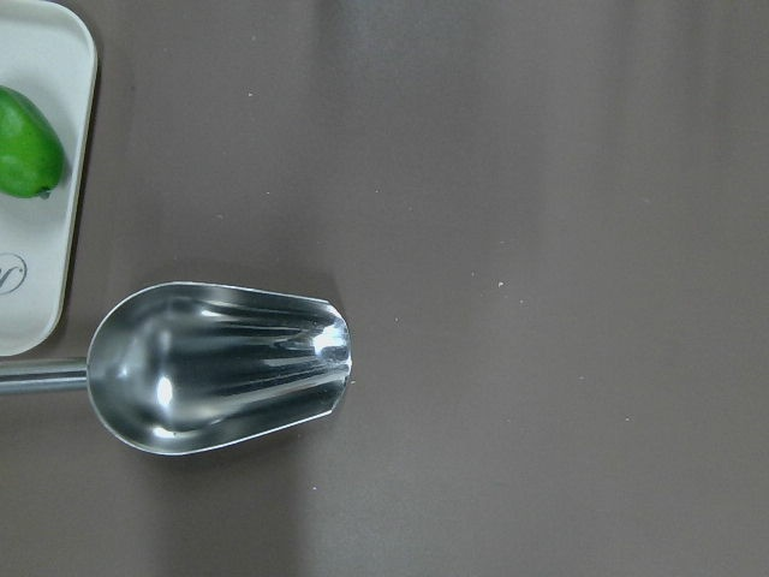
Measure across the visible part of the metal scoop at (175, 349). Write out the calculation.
True size ≈ 9.7 cm
Edges: (175, 283), (175, 453)
Size in pixels = 453 - 283 = 170 px
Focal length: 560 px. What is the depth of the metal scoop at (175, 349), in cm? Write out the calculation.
Distance = focal length * true size / size in pixels = 560 * 9.7 / 170 = 32.0 cm
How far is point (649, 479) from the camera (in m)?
0.360
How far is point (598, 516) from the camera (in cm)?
35.9
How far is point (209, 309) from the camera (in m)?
0.332
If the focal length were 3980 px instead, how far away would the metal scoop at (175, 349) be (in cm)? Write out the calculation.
Distance = focal length * true size / size in pixels = 3980 * 9.7 / 170 = 227.1 cm
